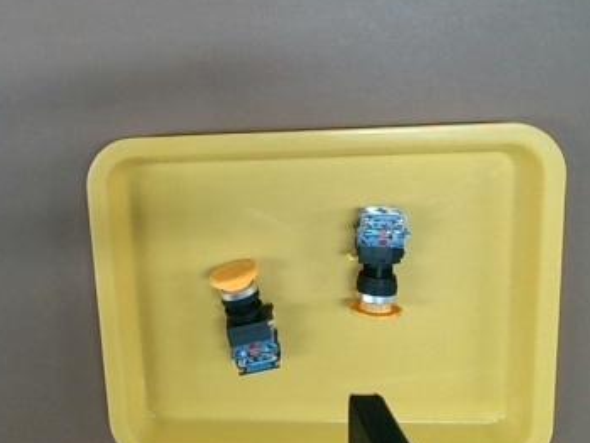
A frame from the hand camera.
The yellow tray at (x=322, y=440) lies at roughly 53 centimetres from the camera.
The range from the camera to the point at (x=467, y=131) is 46 centimetres.
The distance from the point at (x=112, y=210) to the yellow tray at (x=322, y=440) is 24 centimetres.
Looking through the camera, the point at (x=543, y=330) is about 50 centimetres away.
